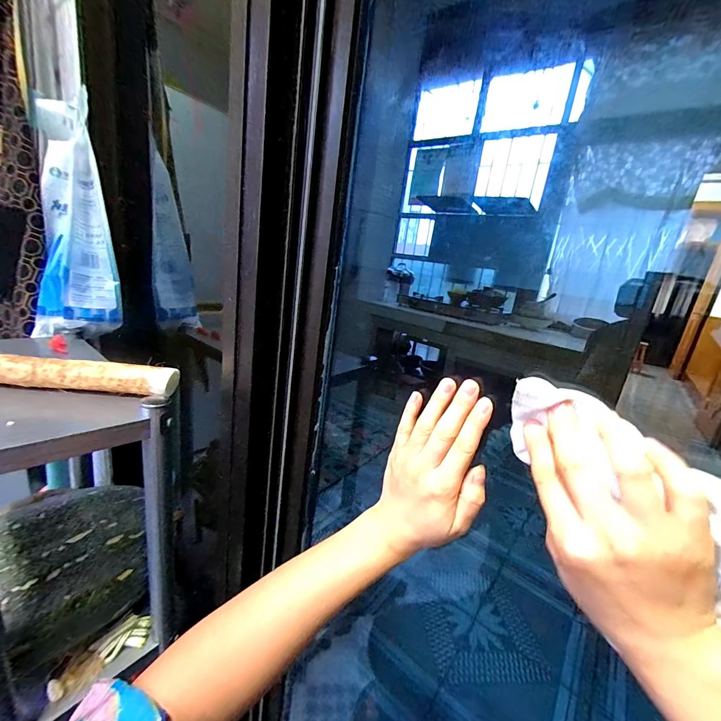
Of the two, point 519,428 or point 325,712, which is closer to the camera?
point 519,428

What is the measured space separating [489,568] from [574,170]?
2024mm

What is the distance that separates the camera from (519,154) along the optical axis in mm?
2119

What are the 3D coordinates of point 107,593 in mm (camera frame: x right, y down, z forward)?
(-327, 301, 436)

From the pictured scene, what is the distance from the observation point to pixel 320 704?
0.766 metres

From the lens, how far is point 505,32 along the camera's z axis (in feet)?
6.130

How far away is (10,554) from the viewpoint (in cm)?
40.0

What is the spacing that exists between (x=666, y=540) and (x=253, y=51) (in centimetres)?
47.0

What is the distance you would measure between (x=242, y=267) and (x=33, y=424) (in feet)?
1.161

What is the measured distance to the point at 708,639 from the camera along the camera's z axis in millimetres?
186

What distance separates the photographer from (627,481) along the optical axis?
0.191 m

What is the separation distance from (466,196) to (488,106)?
52.1cm

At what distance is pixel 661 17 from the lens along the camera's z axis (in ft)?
4.902

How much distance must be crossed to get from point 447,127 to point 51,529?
273.7 centimetres

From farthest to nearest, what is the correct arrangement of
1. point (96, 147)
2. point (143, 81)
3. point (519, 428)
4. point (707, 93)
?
point (707, 93), point (143, 81), point (96, 147), point (519, 428)

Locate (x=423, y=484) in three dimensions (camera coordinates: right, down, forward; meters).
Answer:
(0.054, 0.106, 0.291)

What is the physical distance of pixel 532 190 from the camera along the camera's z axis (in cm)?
210.1

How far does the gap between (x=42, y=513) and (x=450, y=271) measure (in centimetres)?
244.9

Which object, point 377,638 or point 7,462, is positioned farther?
point 377,638

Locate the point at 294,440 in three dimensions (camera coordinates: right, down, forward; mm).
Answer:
(-81, 99, 418)

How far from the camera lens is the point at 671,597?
18.6 cm

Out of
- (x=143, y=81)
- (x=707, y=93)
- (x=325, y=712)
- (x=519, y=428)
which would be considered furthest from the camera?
(x=707, y=93)

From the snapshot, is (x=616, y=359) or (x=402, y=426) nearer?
(x=402, y=426)
